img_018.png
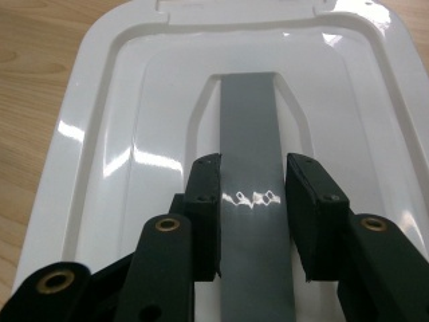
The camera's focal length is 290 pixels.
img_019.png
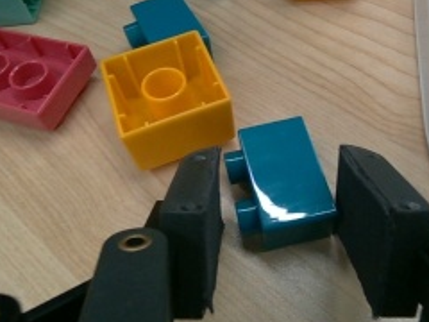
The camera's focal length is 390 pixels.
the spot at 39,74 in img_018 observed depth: 0.235 meters
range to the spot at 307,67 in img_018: 0.131 meters
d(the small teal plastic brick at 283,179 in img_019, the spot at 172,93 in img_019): 0.050 meters
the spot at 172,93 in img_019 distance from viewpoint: 0.121 meters
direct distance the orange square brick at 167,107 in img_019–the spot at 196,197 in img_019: 0.047 meters
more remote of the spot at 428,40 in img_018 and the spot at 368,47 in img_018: The spot at 428,40 in img_018
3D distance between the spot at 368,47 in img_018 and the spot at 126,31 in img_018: 0.116 meters
